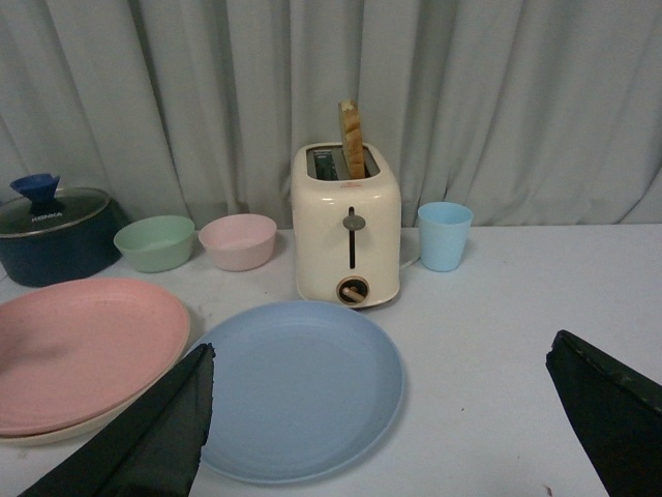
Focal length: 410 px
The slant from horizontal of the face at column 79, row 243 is 84°.
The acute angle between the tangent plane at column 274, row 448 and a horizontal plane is 1°.
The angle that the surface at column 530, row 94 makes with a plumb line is 2°.
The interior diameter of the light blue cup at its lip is 0.075 m.
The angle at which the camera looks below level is 29°.
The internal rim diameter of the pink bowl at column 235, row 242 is 0.102 m.
